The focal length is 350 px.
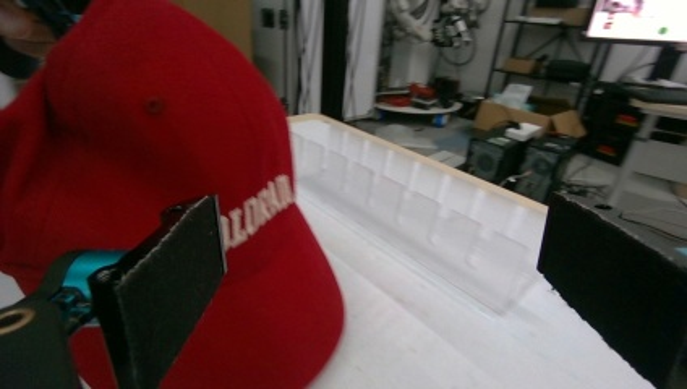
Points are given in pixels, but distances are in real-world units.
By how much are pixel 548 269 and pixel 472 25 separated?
133.11 inches

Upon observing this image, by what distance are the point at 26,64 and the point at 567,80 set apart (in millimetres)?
3052

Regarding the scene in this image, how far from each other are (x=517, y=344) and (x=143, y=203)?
25.7cm

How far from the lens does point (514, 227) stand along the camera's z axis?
31.4 cm

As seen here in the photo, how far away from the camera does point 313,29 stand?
132.8 centimetres

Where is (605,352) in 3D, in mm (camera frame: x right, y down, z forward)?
(187, 114, 250)

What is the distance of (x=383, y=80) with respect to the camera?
311.7 cm

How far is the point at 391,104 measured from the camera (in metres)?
2.96

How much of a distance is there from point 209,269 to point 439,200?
0.32 m

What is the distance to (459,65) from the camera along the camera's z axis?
3.27 meters

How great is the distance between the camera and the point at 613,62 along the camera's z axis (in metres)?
2.53

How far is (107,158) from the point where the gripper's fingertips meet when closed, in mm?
113

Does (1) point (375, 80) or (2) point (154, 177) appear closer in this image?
(2) point (154, 177)

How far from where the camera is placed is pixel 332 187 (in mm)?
396

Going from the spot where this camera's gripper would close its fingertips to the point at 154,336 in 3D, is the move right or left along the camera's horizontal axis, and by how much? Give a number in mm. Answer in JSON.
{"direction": "left", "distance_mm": 39}

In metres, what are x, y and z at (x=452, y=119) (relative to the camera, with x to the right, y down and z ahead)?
(0.970, -0.664, 3.123)

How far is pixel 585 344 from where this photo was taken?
0.26 metres

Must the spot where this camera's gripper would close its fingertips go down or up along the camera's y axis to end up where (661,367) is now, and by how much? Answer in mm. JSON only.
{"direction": "down", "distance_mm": 25}

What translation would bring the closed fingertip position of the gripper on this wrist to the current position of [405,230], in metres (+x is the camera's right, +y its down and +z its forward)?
(0.049, 0.028, 0.214)

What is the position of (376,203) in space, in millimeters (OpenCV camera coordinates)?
(33, 9, 348)

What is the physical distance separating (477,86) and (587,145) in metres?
1.07

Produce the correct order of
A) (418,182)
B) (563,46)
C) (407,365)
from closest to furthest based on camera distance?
(407,365), (418,182), (563,46)

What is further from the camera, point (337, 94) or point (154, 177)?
point (337, 94)

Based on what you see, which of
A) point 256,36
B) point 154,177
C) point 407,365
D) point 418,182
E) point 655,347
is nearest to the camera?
point 655,347

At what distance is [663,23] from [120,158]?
177.5cm

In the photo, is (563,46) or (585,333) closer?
(585,333)

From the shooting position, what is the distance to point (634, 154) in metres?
1.47
